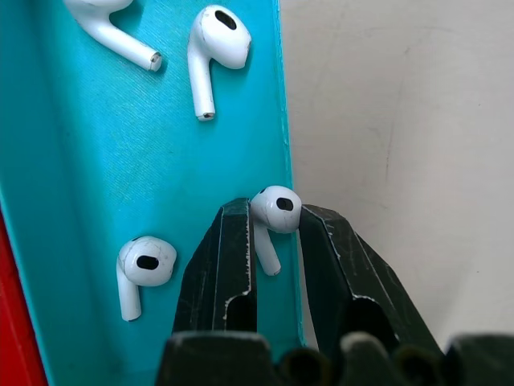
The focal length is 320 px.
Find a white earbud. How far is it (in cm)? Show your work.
Position in the image: (147, 257)
Edge pixels: (117, 272), (160, 285)
Apparent size = √((160 - 117)² + (285 - 272)²) = 45 px
True size ≈ 1.5 cm
Depth = focal length · true size / apparent size = 320 · 1.5 / 45 = 10.7 cm
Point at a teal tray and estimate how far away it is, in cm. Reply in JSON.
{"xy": [109, 160], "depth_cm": 10.6}
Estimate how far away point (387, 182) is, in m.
0.118
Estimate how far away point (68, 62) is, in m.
0.098
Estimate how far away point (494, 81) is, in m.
0.116
